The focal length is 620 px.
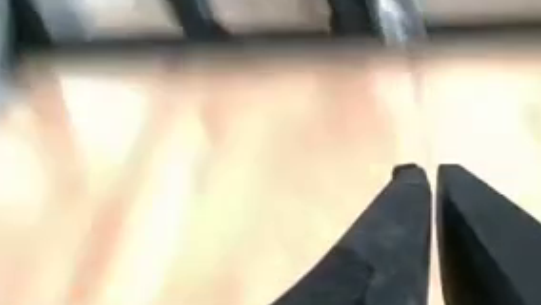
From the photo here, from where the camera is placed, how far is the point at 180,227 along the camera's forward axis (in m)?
0.49

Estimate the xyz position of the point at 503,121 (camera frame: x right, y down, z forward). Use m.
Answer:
(0.222, -0.029, 0.562)

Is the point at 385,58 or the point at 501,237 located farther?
the point at 385,58

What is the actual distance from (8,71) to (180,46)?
0.615ft

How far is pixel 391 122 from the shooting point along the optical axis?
58.2 centimetres

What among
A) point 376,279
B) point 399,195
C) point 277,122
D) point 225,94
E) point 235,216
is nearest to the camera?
point 376,279

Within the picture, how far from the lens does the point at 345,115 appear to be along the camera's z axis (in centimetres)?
60.6

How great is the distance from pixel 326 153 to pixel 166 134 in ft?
0.53

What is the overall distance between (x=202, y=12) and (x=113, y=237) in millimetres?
334

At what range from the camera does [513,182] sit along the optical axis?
0.49 metres

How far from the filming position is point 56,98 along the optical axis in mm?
700

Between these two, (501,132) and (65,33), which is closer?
(501,132)

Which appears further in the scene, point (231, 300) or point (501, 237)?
point (231, 300)

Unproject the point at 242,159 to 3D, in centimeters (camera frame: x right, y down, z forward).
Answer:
(-2.2, 0.5, 56.3)

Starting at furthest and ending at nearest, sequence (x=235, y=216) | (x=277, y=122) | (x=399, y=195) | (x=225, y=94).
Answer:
(x=225, y=94), (x=277, y=122), (x=235, y=216), (x=399, y=195)

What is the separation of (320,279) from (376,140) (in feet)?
1.65

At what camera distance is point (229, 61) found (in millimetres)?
736

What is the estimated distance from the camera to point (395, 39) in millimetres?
727

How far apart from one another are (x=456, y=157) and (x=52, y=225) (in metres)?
0.33

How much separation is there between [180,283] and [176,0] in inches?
15.39

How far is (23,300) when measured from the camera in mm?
452

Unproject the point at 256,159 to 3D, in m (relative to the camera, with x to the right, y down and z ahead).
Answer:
(-0.011, 0.005, 0.560)

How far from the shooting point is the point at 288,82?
0.67 meters
